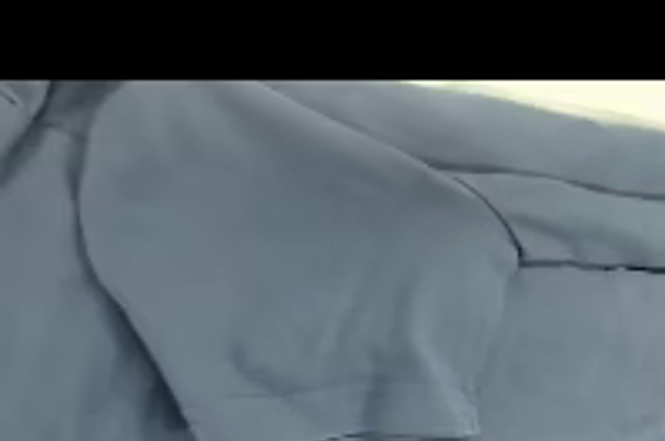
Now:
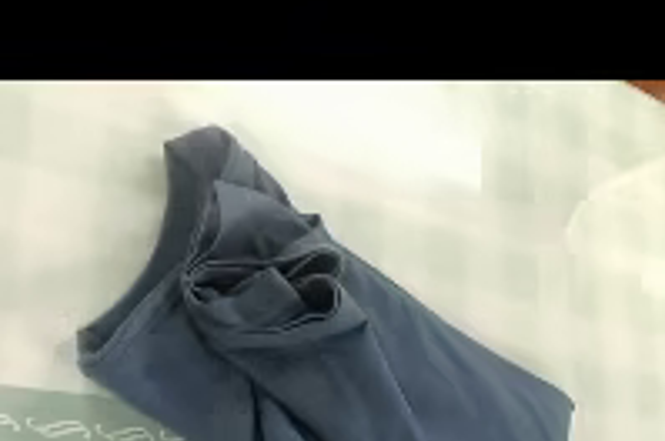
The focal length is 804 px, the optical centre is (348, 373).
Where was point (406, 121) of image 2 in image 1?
out of view
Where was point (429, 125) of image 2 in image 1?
out of view
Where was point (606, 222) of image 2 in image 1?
out of view
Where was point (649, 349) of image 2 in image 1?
out of view
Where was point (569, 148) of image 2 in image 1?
out of view
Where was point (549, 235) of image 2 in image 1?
out of view
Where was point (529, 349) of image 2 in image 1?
out of view
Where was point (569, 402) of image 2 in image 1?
out of view
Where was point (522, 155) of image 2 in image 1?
out of view
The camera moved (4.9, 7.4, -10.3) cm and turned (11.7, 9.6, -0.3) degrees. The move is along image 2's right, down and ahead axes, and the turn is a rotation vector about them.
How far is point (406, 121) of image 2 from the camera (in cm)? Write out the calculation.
Match in image 1: out of view, so can't triangulate
Depth by eye ~ 58.0 cm
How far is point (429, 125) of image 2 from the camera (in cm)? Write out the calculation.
Match in image 1: out of view, so can't triangulate
Depth by eye ~ 59.3 cm
